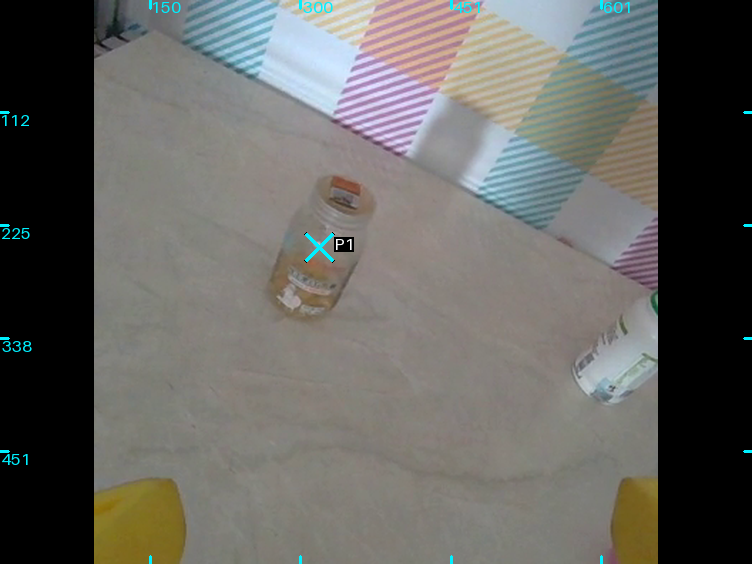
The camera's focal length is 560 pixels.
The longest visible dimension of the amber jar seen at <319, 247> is ninety-nine millimetres.
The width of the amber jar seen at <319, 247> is forty-nine millimetres.
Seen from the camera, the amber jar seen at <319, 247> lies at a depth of three hundred forty-five millimetres.
